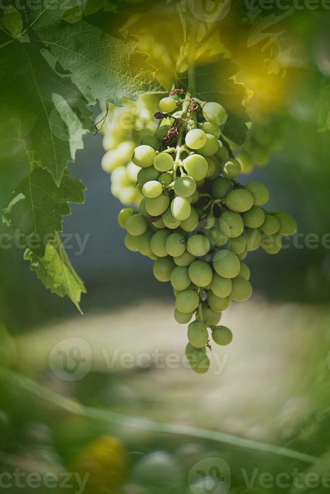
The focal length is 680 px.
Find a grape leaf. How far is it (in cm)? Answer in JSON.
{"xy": [222, 93], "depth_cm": 44.9}
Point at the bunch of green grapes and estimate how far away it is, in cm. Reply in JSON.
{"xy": [199, 219], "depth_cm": 42.3}
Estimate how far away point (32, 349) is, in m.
0.638
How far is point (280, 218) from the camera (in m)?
0.452
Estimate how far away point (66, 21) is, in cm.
40.2
